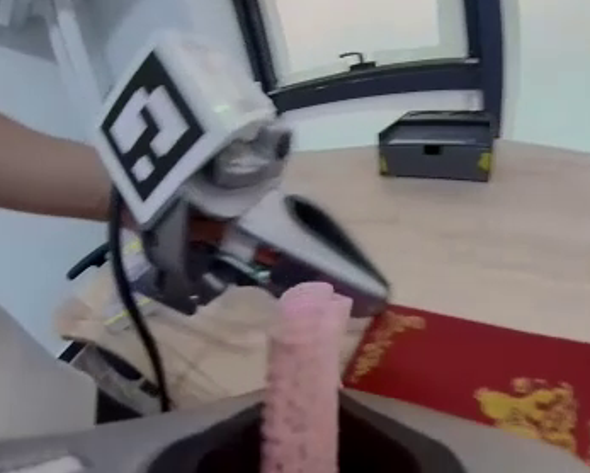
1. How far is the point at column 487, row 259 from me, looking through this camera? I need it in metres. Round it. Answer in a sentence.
In camera coordinates, the point at column 487, row 259 has a depth of 0.23 m.
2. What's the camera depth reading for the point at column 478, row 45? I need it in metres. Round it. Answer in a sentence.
Looking through the camera, the point at column 478, row 45 is about 0.61 m away.
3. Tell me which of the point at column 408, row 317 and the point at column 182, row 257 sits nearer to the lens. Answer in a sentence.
Of the point at column 408, row 317 and the point at column 182, row 257, the lower depth value goes to the point at column 182, row 257.
